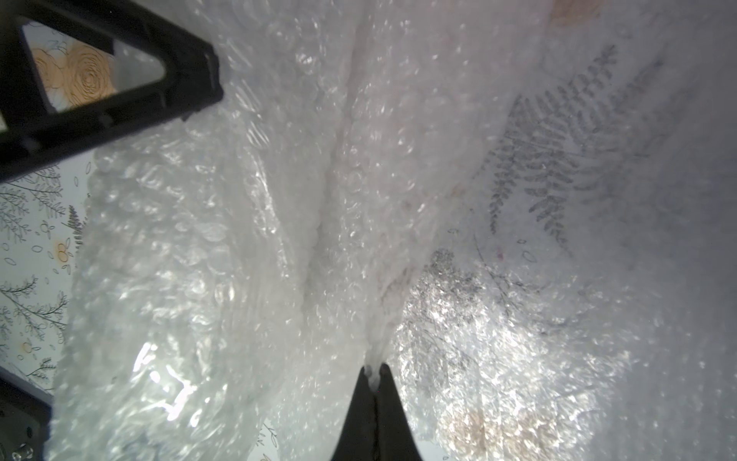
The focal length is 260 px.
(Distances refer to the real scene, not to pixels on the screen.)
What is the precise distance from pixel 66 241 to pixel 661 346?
0.31 meters

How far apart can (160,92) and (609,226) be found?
198 millimetres

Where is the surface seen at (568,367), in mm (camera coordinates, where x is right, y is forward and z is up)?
(113, 148, -72)

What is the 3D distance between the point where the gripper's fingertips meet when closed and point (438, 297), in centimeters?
7.4

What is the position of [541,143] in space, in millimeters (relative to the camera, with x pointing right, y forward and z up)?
(89, 136, 44)

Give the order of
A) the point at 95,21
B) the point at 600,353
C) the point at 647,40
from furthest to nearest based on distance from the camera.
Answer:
the point at 600,353, the point at 647,40, the point at 95,21

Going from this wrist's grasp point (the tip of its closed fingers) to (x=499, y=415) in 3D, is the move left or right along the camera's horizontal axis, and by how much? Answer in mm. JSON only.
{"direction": "right", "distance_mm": 78}

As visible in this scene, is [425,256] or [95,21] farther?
[425,256]

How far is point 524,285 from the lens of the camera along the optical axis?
14.6cm

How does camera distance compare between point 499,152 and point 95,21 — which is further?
point 499,152

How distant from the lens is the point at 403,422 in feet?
0.23

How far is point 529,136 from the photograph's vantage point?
0.14 m

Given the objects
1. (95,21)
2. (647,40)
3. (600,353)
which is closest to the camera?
(95,21)

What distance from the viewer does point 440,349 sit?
0.16m

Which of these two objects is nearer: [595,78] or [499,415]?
[595,78]

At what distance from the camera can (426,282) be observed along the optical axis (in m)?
0.15

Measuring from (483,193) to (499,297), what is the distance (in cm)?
5.7

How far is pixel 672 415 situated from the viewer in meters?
0.14

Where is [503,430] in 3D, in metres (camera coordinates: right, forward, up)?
(0.081, 0.159, -0.114)

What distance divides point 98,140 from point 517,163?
6.57 inches

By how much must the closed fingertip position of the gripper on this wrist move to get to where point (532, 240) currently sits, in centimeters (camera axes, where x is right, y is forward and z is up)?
(8.8, 4.8, 4.7)

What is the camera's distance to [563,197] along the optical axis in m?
0.14

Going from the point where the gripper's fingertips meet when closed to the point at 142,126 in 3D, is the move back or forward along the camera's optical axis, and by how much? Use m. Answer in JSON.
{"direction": "back", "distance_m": 0.021}

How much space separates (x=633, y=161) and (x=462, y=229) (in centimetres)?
8.8

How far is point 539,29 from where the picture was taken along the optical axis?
12.9 cm

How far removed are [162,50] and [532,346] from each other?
0.664 ft

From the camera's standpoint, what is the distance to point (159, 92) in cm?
7.3
